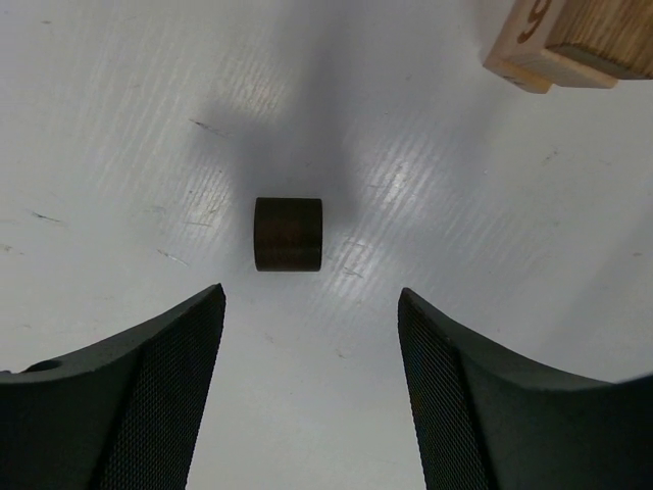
> Within the camera frame, is the tan blocks situated up or down from the lone dark brown block at (289,234)?
up
> Is the lone dark brown block at (289,234) less than 5.6 cm wide from edge to edge? (yes/no)
yes
> Find the lone dark brown block at (289,234) in the image. Is the tan blocks to the right or left of it?
right
